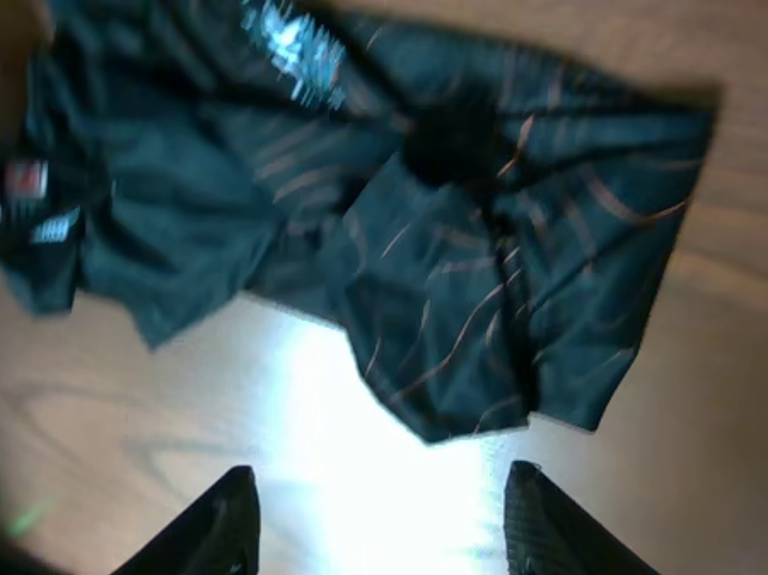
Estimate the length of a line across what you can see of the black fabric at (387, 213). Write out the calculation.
Real span ≈ 36.5 cm
Opposite edges: (31, 96), (652, 301)
Span in pixels = sqrt((652 - 31)^2 + (301 - 96)^2) = 654 px
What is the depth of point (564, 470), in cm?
31.9
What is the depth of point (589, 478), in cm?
31.7
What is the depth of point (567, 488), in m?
0.32
